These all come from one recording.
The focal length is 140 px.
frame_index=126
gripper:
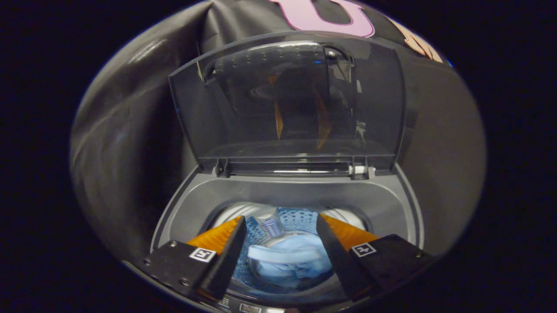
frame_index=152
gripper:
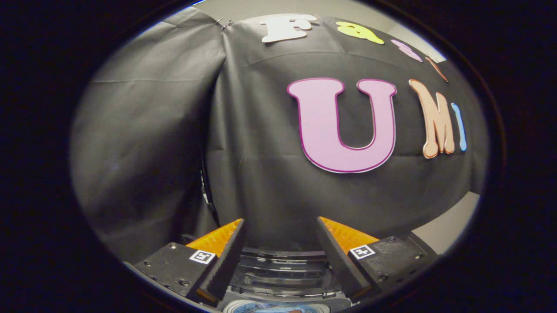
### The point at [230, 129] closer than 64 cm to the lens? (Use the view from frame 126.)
yep

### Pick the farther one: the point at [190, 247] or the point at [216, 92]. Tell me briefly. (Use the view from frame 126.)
The point at [216, 92].

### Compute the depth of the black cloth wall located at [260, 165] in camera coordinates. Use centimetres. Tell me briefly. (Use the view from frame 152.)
Approximately 42.2 cm.

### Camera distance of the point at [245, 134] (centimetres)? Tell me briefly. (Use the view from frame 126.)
Somewhere near 40.6 cm.

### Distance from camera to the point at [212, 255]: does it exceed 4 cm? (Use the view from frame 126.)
yep

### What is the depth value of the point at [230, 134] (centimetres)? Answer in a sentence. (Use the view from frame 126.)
It's roughly 40.5 cm from the lens.

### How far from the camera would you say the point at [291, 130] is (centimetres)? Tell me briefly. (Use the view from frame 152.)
Somewhere near 39.1 cm.

